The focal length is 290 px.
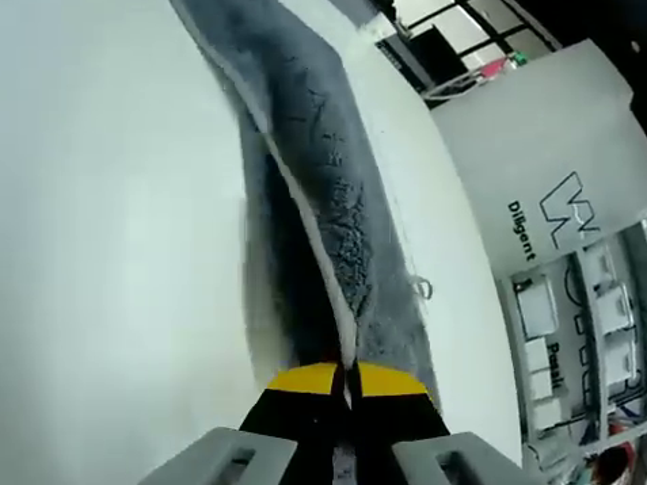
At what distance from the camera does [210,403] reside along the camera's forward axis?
100mm

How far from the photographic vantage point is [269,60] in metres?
0.204

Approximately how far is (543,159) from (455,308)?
2.457m

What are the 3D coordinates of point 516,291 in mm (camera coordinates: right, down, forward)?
(1394, 374, 1737)

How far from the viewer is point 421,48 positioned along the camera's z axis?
3.214 m

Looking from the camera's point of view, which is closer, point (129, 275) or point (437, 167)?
point (129, 275)

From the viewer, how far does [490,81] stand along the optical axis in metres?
2.114

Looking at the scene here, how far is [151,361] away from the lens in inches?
3.48

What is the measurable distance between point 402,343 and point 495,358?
1.574 feet

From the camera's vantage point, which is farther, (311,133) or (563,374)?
(563,374)

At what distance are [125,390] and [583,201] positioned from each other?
9.197 ft

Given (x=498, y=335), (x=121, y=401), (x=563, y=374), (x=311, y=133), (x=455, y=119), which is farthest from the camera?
(x=455, y=119)

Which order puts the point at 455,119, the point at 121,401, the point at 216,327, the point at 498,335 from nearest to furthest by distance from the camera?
the point at 121,401
the point at 216,327
the point at 498,335
the point at 455,119

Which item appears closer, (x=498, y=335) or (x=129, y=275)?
(x=129, y=275)

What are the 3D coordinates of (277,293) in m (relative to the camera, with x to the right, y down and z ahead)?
(-0.025, 0.027, 0.152)

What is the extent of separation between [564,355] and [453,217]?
229.5cm

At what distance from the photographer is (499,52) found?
259.2cm

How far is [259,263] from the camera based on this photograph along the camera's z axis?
0.490 ft

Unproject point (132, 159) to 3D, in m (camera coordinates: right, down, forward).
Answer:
(-0.088, -0.037, 0.107)

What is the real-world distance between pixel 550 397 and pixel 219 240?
248.8 cm

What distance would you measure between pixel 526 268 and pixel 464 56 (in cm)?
291.1

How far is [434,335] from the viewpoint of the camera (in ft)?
0.953

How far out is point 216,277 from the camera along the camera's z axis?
0.126 m
